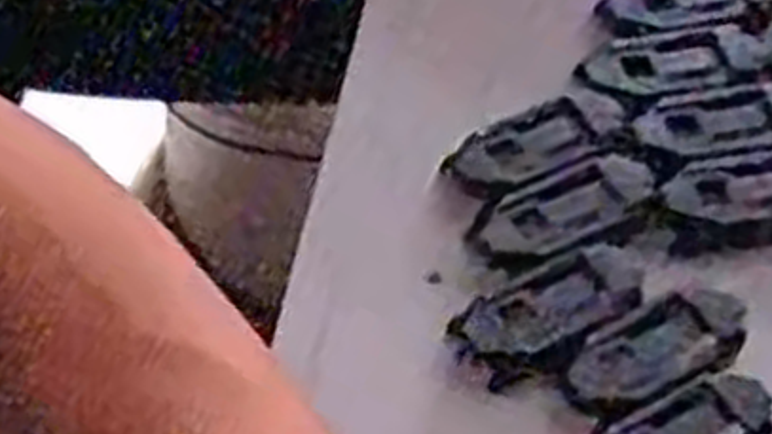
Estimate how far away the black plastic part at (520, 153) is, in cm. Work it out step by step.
Edge pixels: (443, 176), (580, 111)
Real size ≈ 4.1 cm
Size in pixels = √((580 − 443)² + (176 − 111)²) = 152 px
Focal length ≈ 1460 px
Distance = focal length × real size / size in pixels = 1460 × 4.1 / 152 = 39.4 cm
